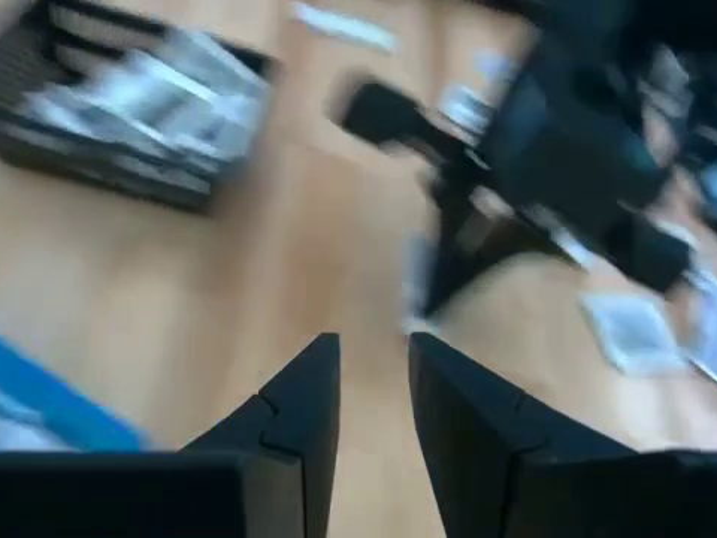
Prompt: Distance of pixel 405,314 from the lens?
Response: About 11 in.

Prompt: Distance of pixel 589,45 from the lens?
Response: About 8 in.

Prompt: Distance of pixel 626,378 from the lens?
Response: About 12 in.

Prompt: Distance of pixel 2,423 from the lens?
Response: About 7 in.

